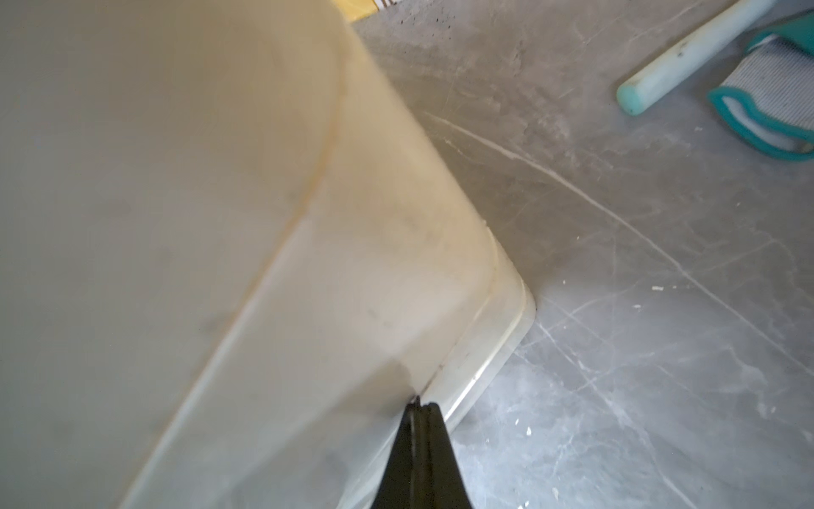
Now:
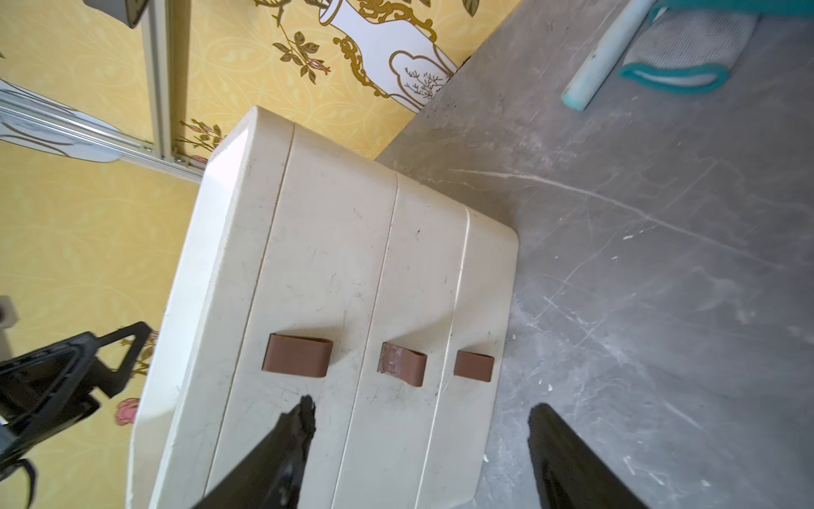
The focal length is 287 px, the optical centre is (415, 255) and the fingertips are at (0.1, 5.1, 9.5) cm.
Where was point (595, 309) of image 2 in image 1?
[602, 357]
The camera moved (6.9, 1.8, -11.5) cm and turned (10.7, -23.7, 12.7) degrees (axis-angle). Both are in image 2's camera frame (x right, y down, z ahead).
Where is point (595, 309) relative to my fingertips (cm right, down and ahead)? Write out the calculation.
In image 1: (602, 357)
Lens distortion: small
Corrected for the turn = (602, 357) rotated by (-10.7, 23.7, -12.7) degrees = (944, 411)
Parallax in x = 944 - 595 = 349 px
Pixels from centre = 944 - 415 = 529 px
Depth = (focal length × move right - pixels from centre × move ahead) / parallax = (287 × 6.9 - 529 × (-11.5)) / 349 = (1980.3 - (-6083.5)) / 349 = 8063.8 / 349 = 23.1 cm
Right of the camera ≈ 14.5 cm
Down from the camera ≈ 4.0 cm
From the fingertips = (right, down, depth) - fingertips = (14.5, 4.0, 23.1) - (0.1, 5.1, 9.5) = (14.4, -1.1, 13.6) cm
Between the fingers? no
